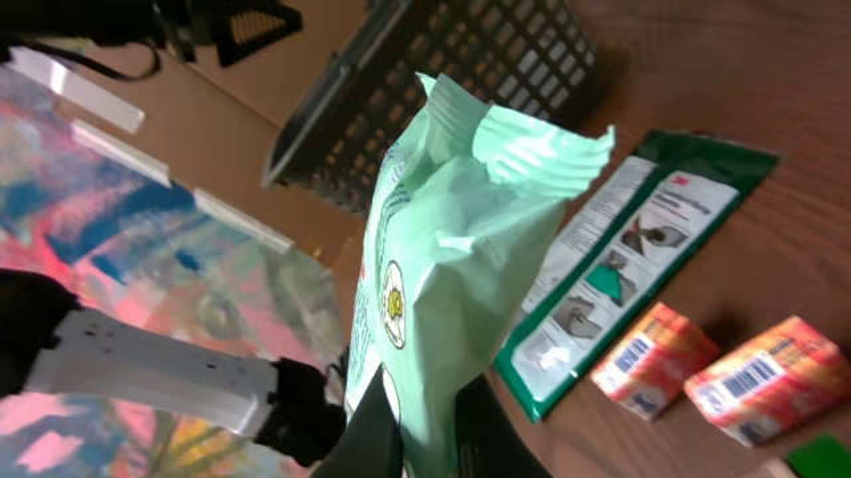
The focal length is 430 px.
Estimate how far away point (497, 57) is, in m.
0.489
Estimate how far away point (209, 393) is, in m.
0.413
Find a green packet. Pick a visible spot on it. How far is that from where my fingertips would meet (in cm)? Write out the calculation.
Where the fingertips would meet: at (420, 395), depth ≈ 9.5 cm
Green packet: at (686, 178), depth ≈ 38.7 cm
Forward = object depth − fingertip depth = 38.7 − 9.5 = 29.2 cm
Right of the fingertips ≈ 24.0 cm
Down from the fingertips ≈ -8.8 cm
Straight-line distance = √(forward² + right² + down²) = √(29.2² + 24.0² + (-8.8)²) = 38.8 cm
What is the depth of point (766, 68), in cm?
39.5
